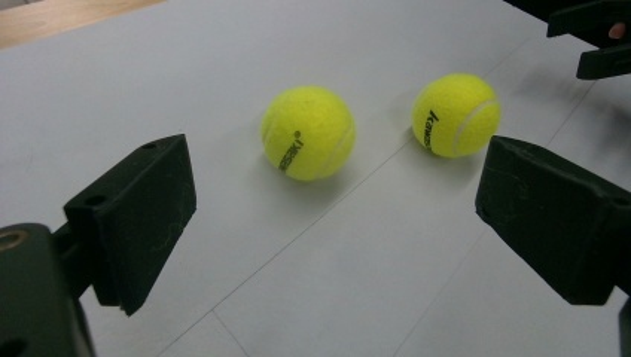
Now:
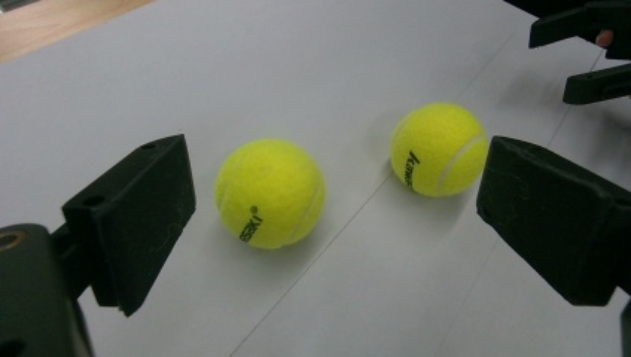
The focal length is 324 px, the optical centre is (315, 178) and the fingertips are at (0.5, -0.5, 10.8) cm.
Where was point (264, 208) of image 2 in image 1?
[306, 133]
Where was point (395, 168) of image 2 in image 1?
[415, 131]
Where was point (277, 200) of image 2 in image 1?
[317, 127]
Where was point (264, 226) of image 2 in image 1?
[304, 150]
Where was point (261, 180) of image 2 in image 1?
[305, 111]
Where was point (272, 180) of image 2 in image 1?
[314, 110]
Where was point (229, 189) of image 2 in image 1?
[277, 119]
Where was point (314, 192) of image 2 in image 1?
[348, 128]
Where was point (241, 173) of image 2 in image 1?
[289, 105]
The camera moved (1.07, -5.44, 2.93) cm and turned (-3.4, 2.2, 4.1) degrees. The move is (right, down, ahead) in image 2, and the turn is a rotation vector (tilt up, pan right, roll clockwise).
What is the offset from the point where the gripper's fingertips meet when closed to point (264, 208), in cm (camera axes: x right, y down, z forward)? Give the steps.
In image 1: (306, 133)
Lens distortion: small
With the camera's turn undone = (306, 133) rotated by (3.4, -2.2, -4.1) degrees = (289, 114)
Disparity in y = 114 - 208 = -94 px
Pixels from centre = 114 - 178 = -64 px
Depth = (focal length * move down - pixels from centre * move ahead) / disparity = (324 * (-5.44) - (-64) * 2.93) / (-94) = (-1762.56 - (-187.52)) / (-94) = -1575.04 / (-94) = 16.8 cm
Right of the camera = (x - centre x) * depth / focal length = (264 - 315) * 16.8 / 324 = -2.6 cm
Down from the camera = (y - centre y) * depth / focal length = (208 - 178) * 16.8 / 324 = 1.6 cm
Offset = (right, down, depth) - fingertips = (-2.6, 1.6, 16.8) - (0.5, -0.5, 10.8) = (-3.1, 2.1, 6.0) cm
Would closing now pinch that exact spot? no
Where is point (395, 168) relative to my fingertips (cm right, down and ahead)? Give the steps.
In image 1: (415, 131)
Lens distortion: small
With the camera's turn undone = (415, 131) rotated by (3.4, -2.2, -4.1) degrees = (398, 105)
Disparity in y = 105 - 168 = -63 px
Pixels from centre = 105 - 178 = -73 px
Depth = (focal length * move down - pixels from centre * move ahead) / disparity = (324 * (-5.44) - (-73) * 2.93) / (-63) = (-1762.56 - (-213.89)) / (-63) = -1548.67 / (-63) = 24.6 cm
Right of the camera = (x - centre x) * depth / focal length = (395 - 315) * 24.6 / 324 = 6.1 cm
Down from the camera = (y - centre y) * depth / focal length = (168 - 178) * 24.6 / 324 = -0.8 cm
Offset = (right, down, depth) - fingertips = (6.1, -0.8, 24.6) - (0.5, -0.5, 10.8) = (5.6, -0.3, 13.8) cm
Would closing now pinch that exact spot? no
